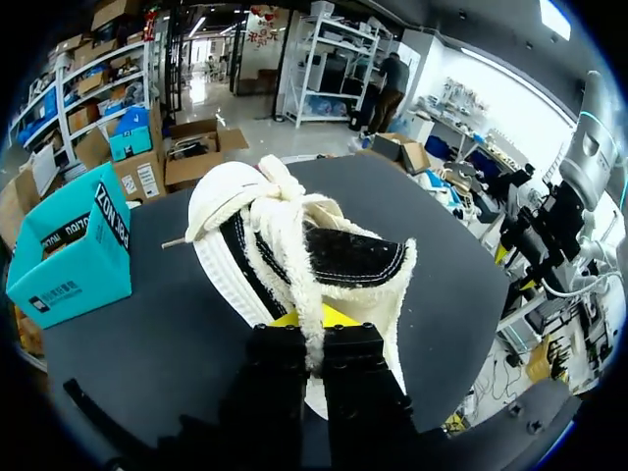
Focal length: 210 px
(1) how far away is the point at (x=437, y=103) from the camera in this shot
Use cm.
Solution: 341 centimeters
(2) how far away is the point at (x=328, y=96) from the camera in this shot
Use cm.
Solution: 277 centimeters
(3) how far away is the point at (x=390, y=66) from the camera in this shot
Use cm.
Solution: 218 centimeters
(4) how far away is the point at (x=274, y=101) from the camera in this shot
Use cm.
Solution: 284 centimeters
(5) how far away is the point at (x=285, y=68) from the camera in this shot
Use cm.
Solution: 242 centimeters
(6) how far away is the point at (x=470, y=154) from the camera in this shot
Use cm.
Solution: 302 centimeters
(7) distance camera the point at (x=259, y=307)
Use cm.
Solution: 13 centimeters
